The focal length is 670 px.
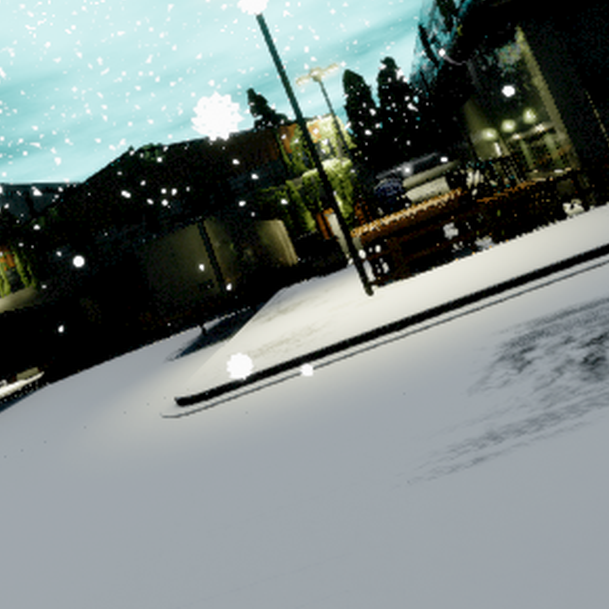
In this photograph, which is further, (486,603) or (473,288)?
(473,288)

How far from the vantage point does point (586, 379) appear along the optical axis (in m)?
8.11

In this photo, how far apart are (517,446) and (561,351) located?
8.51 ft

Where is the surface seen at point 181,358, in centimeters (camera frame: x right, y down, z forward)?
(-415, 160, 2348)

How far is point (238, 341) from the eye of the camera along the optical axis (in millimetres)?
20048

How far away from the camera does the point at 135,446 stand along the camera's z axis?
13.8 meters

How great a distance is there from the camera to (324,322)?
682 inches

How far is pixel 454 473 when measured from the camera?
7.19m

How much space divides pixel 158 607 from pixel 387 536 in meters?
2.29

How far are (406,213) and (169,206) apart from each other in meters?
22.1

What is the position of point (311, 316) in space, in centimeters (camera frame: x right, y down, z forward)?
(20, 16, 1917)

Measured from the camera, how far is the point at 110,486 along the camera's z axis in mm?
11754

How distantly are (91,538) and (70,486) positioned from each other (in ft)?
11.2

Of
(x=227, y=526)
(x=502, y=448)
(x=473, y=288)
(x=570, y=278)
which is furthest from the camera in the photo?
(x=473, y=288)

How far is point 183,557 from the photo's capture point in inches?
310

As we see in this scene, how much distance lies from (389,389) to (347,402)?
703mm

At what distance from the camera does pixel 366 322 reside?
49.7ft

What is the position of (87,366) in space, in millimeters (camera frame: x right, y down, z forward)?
(-11694, 2993, 37372)

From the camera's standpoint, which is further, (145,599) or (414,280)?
(414,280)

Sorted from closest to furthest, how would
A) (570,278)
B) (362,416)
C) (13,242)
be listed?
(362,416)
(570,278)
(13,242)

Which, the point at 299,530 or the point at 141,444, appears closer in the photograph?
the point at 299,530

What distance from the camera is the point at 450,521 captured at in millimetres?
6341

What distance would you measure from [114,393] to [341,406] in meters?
12.5
